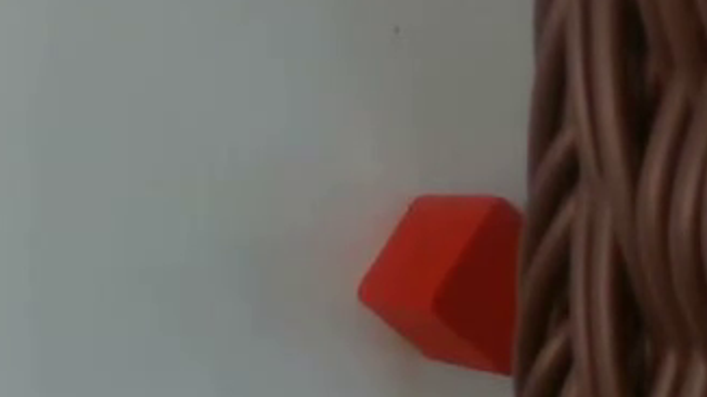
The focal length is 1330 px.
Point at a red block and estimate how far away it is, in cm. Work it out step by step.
Pixel: (443, 280)
Edge pixels: (434, 359), (443, 197)
Size in the image = √((443 − 434)² + (359 − 197)²) = 162 px
True size ≈ 3.9 cm
Depth = focal length × true size ÷ size in the image = 1330 × 3.9 ÷ 162 = 32.0 cm
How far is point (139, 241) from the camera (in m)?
0.293
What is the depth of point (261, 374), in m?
0.307
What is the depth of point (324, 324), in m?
0.314
